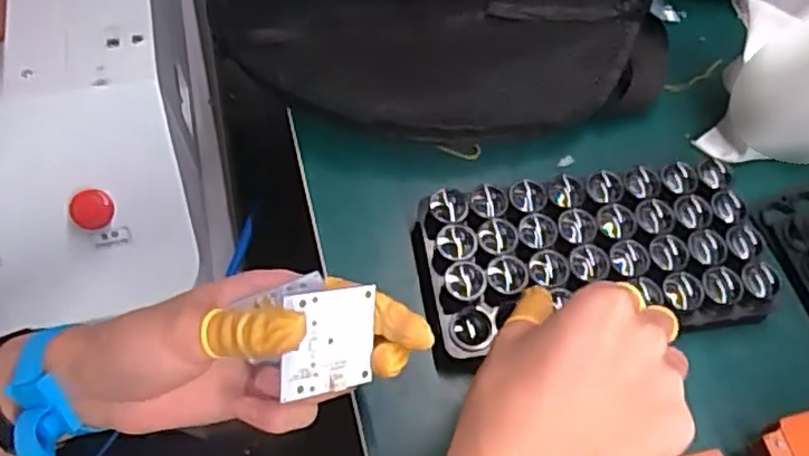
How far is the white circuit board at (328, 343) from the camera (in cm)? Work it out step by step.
Edges: (328, 289), (328, 393)
Actual size ≈ 4.4 cm
Apparent size = 393 - 289 = 104 px
Focal length ≈ 700 px
Depth = focal length * actual size / apparent size = 700 * 4.4 / 104 = 29.6 cm
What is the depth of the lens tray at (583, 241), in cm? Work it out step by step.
Edges: (420, 280), (760, 232)
Actual size ≈ 20.0 cm
Apparent size = sqrt((760 - 420)^2 + (280 - 232)^2) = 343 px
Depth = focal length * actual size / apparent size = 700 * 20.0 / 343 = 40.8 cm
